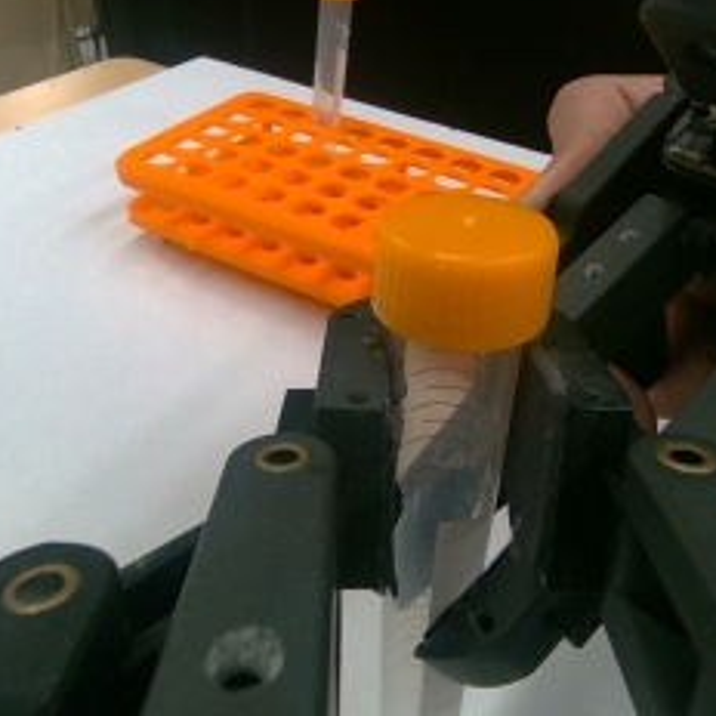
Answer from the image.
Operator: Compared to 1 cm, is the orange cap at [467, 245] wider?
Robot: yes
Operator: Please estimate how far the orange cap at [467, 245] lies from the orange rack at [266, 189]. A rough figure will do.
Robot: 26 cm
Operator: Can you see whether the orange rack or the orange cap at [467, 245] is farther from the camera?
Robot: the orange rack
